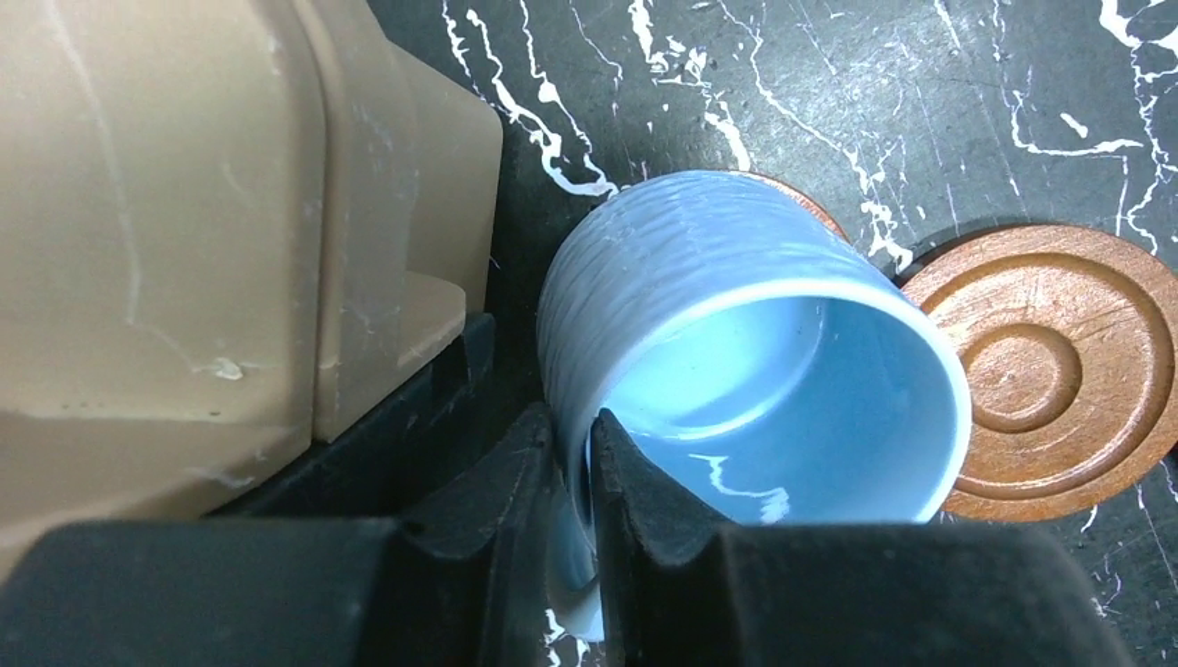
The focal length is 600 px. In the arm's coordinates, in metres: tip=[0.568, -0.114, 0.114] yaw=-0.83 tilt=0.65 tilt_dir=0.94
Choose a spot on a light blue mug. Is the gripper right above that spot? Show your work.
Light blue mug: at (750, 361)
Spot straight below the gripper: (568, 410)
Gap right in the picture ≈ 0.049 m
Gap up in the picture ≈ 0.003 m
Picture right, in the arm's axes = (cos(yaw), sin(yaw)) = (cos(-0.83), sin(-0.83)) = (0.675, -0.738)
Picture up, in the arm's axes = (-sin(yaw), cos(yaw)) = (0.738, 0.675)
Move = gap right * picture right + gap up * picture up = 0.049 * (0.675, -0.738) + 0.003 * (0.738, 0.675) = (0.035, -0.034) m
Goal = tip + move = (0.568, -0.114) + (0.035, -0.034) = (0.603, -0.148) m
Length of the move = sqrt(0.035^2 + (-0.034)^2) = 0.049 m
Lined up (within 0.02 m)? 0.049 >= 0.02, so no
